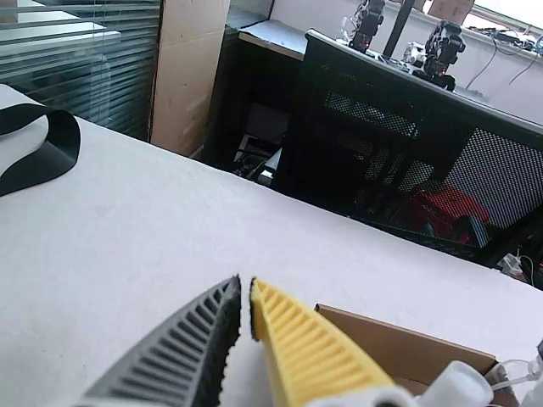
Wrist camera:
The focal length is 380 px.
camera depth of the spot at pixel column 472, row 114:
0.679 metres
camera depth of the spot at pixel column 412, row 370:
0.347 metres
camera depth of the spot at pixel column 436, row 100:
0.689 metres
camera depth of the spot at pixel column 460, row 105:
0.679 metres
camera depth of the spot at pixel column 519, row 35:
2.103 metres
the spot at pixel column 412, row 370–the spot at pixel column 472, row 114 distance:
0.507 metres
